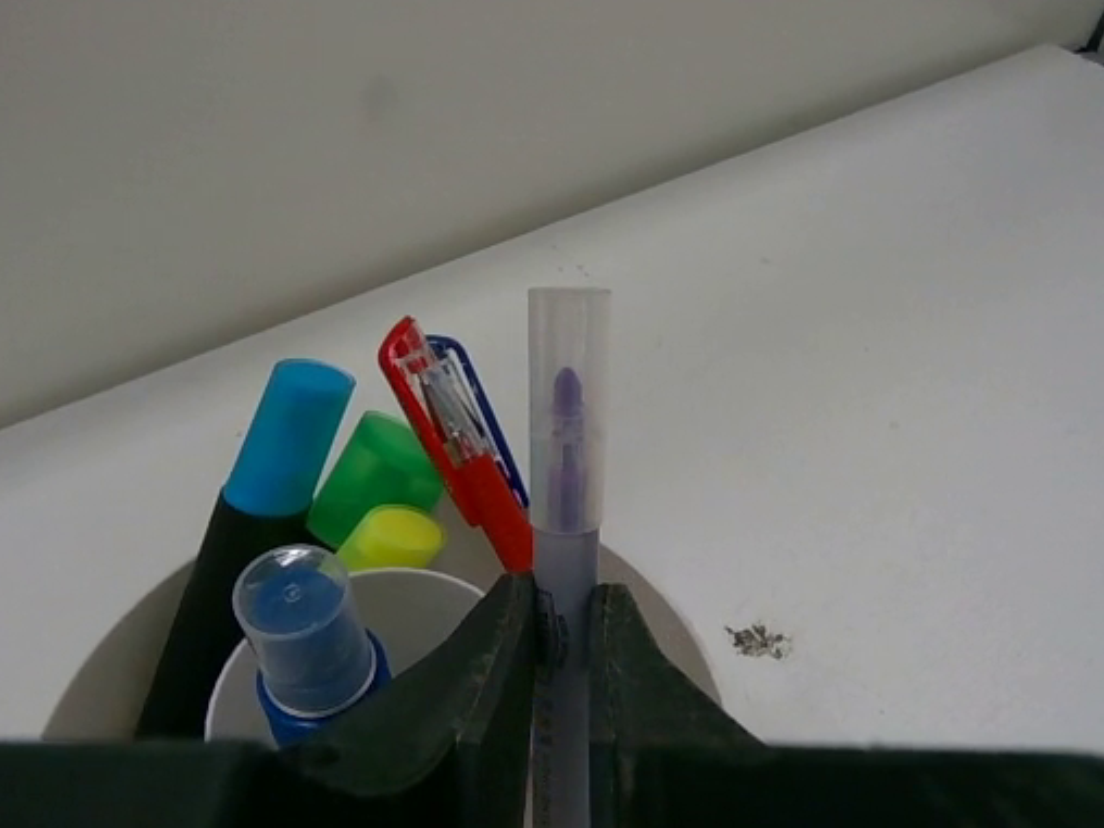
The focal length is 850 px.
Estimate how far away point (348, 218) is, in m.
0.40
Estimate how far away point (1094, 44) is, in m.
0.76
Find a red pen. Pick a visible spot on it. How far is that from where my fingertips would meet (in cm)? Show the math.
Where the fingertips would meet: pixel (559, 599), depth ≈ 14.9 cm
Red pen: pixel (437, 403), depth ≈ 19.9 cm
Forward = object depth − fingertip depth = 19.9 − 14.9 = 5.0 cm
Right of the fingertips ≈ -3.0 cm
Down from the fingertips ≈ -4.0 cm
Distance = √(forward² + right² + down²) = √(5.0² + (-3.0)² + (-4.0)²) = 7.1 cm
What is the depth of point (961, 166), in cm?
54.9
